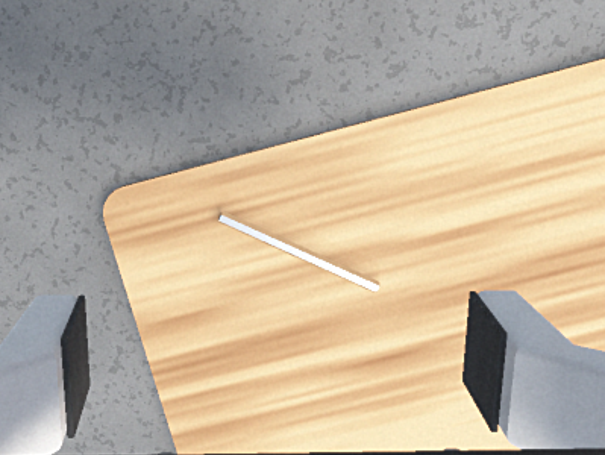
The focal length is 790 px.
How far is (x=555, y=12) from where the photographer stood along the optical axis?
0.764 ft

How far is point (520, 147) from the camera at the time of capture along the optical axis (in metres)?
0.24

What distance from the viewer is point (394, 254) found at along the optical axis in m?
0.25

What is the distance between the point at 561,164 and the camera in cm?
24.3

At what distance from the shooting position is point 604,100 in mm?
238

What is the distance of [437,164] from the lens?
24.0cm

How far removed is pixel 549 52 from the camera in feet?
0.77
